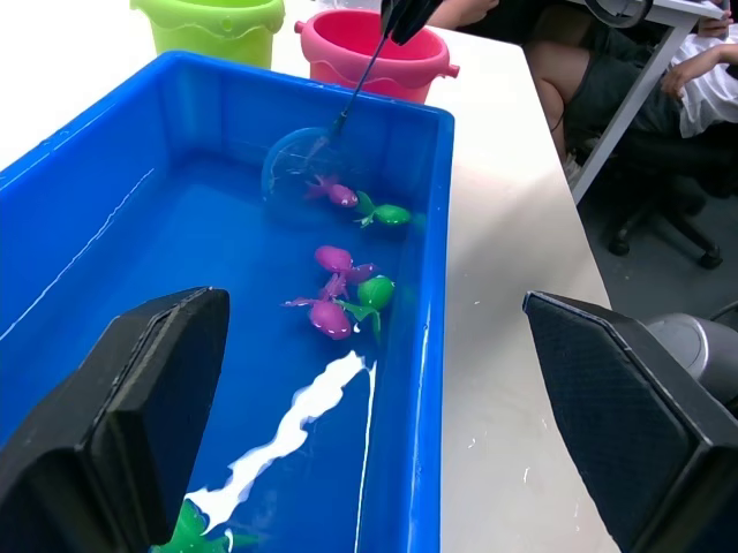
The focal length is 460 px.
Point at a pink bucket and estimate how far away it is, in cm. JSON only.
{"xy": [334, 52], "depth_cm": 30.6}
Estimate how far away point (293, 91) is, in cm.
29.7
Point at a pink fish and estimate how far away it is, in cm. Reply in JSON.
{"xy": [339, 195], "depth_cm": 31.0}
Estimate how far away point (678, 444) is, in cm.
5.7
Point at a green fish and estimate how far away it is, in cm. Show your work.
Position in the image: (393, 216)
Opposite edges: (358, 209), (406, 209)
Apparent size = 406 - 358 = 48 px
Physical size: about 3.3 cm
Distance = focal length * physical size / apparent size = 460 * 3.3 / 48 = 31.6 cm
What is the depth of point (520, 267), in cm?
32.8
